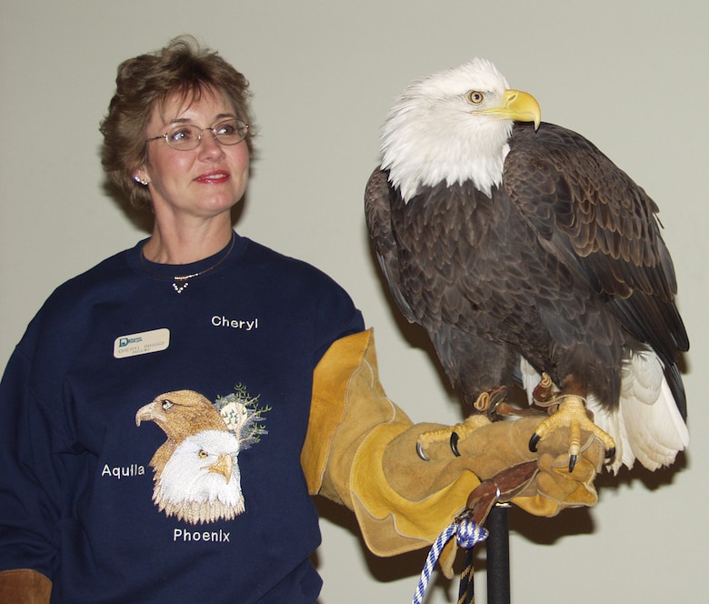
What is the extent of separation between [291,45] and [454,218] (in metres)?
1.45

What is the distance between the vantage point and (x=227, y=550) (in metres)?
2.04

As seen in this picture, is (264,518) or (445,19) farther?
(445,19)

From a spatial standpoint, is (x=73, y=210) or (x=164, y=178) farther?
(x=73, y=210)

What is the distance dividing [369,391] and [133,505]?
2.22 feet

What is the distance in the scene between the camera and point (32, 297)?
346 cm

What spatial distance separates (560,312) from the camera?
90.2 inches

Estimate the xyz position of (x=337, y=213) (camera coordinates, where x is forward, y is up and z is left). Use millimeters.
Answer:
(3275, 353, 67)

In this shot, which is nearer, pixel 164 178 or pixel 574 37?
pixel 164 178

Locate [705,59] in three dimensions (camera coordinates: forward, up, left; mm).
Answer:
(2967, 873, -1267)

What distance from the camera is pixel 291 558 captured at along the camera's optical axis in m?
2.09

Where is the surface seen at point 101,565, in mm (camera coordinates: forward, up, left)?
(2059, -658, 633)

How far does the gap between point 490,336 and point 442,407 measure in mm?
810

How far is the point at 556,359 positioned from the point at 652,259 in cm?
47

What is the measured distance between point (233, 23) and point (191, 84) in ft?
3.87

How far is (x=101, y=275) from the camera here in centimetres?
232

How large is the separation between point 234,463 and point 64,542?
0.49 metres

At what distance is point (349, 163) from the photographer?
327 cm

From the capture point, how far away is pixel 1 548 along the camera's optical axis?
206 cm

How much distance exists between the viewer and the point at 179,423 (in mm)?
2055

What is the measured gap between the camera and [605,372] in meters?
2.35
